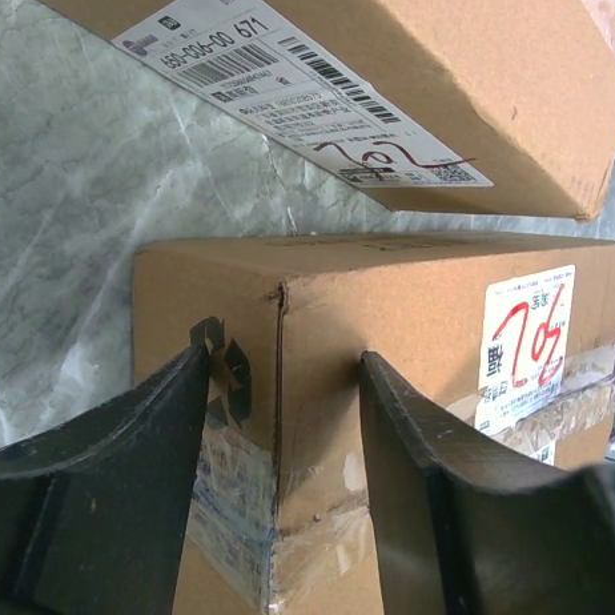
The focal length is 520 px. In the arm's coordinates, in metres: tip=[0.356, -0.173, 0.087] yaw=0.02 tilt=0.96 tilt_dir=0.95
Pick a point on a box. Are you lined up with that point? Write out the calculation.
Box: pixel (285, 309)
Going straight down, the gripper lands at: (282, 360)
Error right in the picture ≈ -0.012 m
Error up in the picture ≈ 0.018 m
Picture right, in the arm's axes = (cos(yaw), sin(yaw)) = (cos(0.02), sin(0.02)) = (1.000, 0.020)
Picture up, in the arm's axes = (-sin(yaw), cos(yaw)) = (-0.020, 1.000)
Move = error right * picture right + error up * picture up = -0.012 * (1.000, 0.020) + 0.018 * (-0.020, 1.000) = (-0.012, 0.018) m
Target = tip + move = (0.356, -0.173) + (-0.012, 0.018) = (0.344, -0.155) m
Length of the move = sqrt((-0.012)^2 + 0.018^2) = 0.022 m
Lined up (within 0.02 m)? 0.022 >= 0.02, so no
